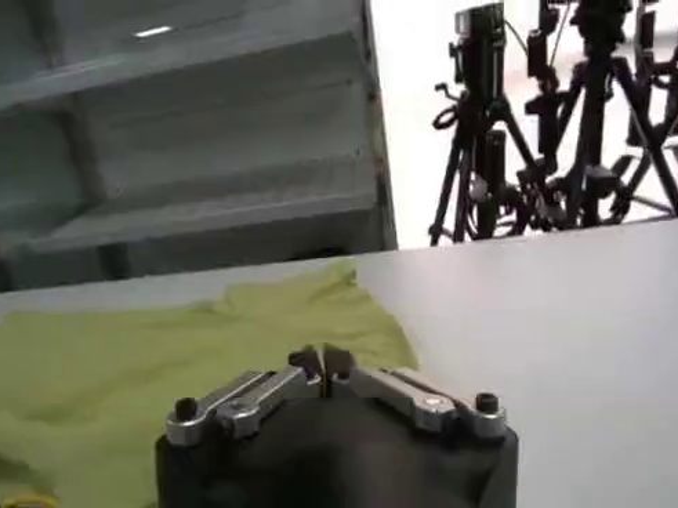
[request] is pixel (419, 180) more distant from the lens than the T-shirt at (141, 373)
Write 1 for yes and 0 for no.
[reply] 1
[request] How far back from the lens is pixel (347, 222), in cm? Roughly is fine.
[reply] 140cm
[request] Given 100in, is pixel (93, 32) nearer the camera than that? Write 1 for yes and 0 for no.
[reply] 1
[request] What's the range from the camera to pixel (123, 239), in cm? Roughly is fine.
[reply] 111cm
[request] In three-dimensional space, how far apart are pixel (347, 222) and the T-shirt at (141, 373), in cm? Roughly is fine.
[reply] 105cm
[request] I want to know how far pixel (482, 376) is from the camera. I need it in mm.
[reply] 333mm
